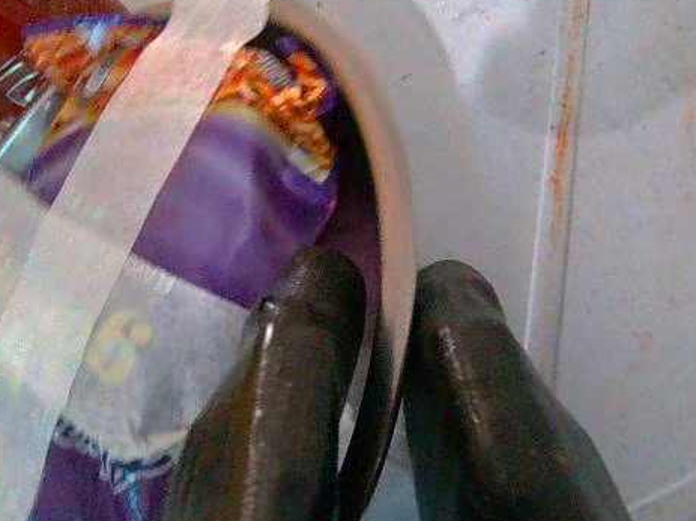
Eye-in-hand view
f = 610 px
<question>How far does the camera sit from point (33, 292)?
1. 123 mm
2. 49 mm
3. 31 mm
4. 78 mm</question>
<answer>1</answer>
<question>Depth of point (48, 252) from the viewer?
1. 538 mm
2. 259 mm
3. 124 mm</question>
<answer>3</answer>
<question>If I'm looking through this camera, how far away is point (87, 192)?
1. 124 mm
2. 260 mm</question>
<answer>1</answer>
<question>What depth does the camera see point (626, 298) at?
1. 168 mm
2. 99 mm</question>
<answer>2</answer>
